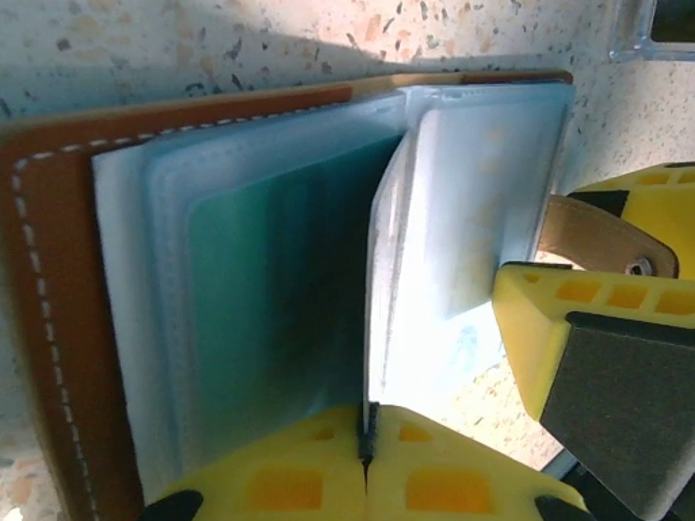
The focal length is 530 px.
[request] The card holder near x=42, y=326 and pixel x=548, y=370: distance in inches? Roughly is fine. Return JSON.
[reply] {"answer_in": 4}
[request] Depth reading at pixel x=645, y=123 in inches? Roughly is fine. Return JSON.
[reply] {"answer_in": 9}
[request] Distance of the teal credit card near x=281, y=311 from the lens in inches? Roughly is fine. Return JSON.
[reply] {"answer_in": 4}
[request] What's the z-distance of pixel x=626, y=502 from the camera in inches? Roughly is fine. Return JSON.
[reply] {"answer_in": 5}
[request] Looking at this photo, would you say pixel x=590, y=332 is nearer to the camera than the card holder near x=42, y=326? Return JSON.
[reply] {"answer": false}
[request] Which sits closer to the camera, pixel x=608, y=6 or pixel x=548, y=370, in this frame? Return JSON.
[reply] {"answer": "pixel x=548, y=370"}
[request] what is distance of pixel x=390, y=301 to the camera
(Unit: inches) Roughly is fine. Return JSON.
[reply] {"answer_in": 5}
